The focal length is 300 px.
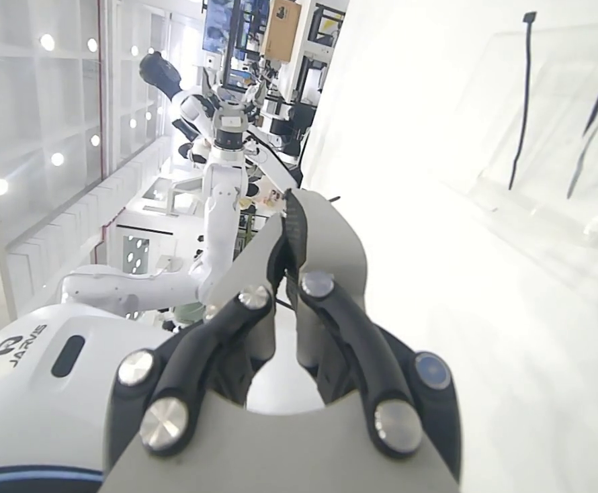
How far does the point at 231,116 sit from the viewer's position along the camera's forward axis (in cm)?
60.4

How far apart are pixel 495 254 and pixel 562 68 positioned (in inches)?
4.80

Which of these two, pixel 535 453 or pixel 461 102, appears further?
pixel 461 102

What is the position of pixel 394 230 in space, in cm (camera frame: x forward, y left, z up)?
(34.4, -11.1, 2.1)

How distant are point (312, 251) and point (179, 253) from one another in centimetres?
635.0

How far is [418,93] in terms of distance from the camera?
0.319 meters

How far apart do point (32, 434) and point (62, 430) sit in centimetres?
2.8

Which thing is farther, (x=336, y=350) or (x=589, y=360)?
(x=589, y=360)

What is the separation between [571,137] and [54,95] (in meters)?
5.348

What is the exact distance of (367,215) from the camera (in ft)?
1.373

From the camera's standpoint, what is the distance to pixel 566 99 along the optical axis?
16.1cm

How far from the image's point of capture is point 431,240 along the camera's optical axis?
0.272 metres

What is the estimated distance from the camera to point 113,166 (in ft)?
17.108

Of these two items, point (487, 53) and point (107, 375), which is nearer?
point (487, 53)

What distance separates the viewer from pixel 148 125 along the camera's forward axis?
19.528 feet

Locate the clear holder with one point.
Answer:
(555, 214)

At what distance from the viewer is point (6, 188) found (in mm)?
3586

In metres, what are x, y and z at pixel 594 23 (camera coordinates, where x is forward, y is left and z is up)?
(0.147, -0.166, 0.126)
